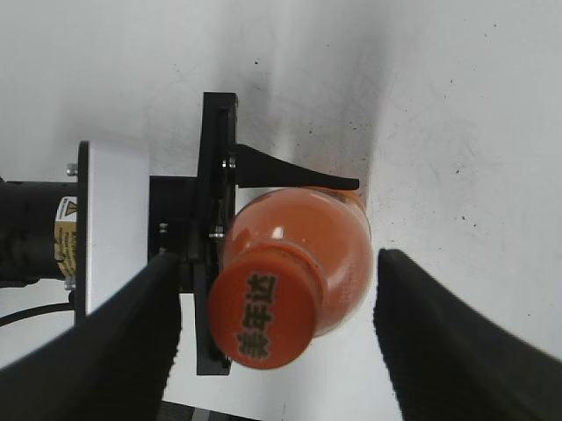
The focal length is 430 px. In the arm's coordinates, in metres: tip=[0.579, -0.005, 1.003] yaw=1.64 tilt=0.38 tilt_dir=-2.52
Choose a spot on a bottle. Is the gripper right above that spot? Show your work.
Bottle: at (293, 278)
Going straight down, the gripper lands at: (278, 284)
Gap right in the image ≈ 0.006 m
Gap up in the image ≈ 0.007 m
Image right, in the arm's axes = (cos(yaw), sin(yaw)) = (cos(1.64), sin(1.64)) = (-0.069, 0.998)
Image up, in the arm's axes = (-sin(yaw), cos(yaw)) = (-0.998, -0.069)
Move = gap right × image right + gap up × image up = 0.006 × (-0.069, 0.998) + 0.007 × (-0.998, -0.069) = (-0.007, 0.006) m
New position = tip + move = (0.579, -0.005) + (-0.007, 0.006) = (0.572, 0.001) m
Length of the move = √((-0.007)² + 0.006²) = 0.009 m
Lined up (within 0.02 m)? 0.009 < 0.02, so yes
